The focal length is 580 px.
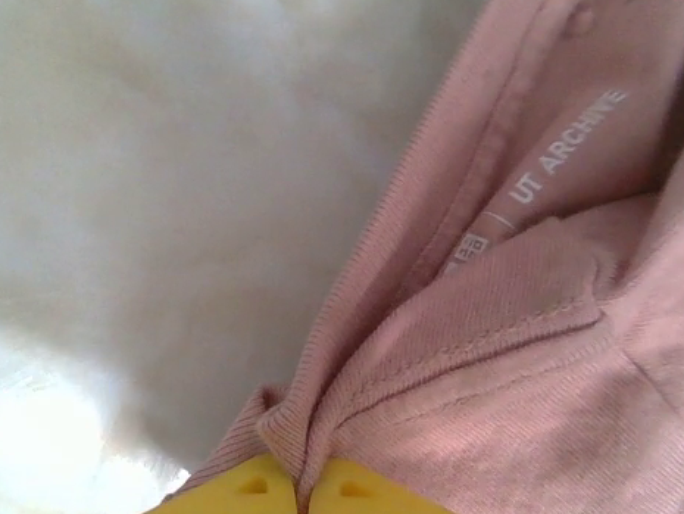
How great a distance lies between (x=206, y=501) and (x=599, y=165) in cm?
8.6

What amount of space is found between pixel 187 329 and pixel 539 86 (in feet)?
0.265

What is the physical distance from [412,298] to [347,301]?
1.3 cm

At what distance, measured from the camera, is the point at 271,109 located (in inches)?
4.25

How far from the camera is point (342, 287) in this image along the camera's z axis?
0.093m

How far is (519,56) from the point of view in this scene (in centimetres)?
10.9

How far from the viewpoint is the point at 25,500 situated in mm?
111

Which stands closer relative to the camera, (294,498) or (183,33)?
(294,498)

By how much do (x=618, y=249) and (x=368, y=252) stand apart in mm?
44

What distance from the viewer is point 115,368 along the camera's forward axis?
4.36 inches

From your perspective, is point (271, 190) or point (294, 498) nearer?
point (294, 498)

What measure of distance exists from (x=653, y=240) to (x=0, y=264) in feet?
0.379

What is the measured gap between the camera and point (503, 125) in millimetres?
110

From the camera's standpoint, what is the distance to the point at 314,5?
108 mm

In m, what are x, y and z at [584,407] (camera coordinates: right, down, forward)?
(0.044, 0.027, 0.106)

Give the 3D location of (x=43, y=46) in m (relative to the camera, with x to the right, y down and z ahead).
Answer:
(-0.053, -0.037, 0.099)

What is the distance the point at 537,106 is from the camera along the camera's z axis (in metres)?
0.110

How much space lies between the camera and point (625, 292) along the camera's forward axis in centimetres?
10.0

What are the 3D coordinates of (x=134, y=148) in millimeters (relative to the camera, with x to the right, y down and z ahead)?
(-38, -20, 105)

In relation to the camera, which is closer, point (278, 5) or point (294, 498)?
point (294, 498)
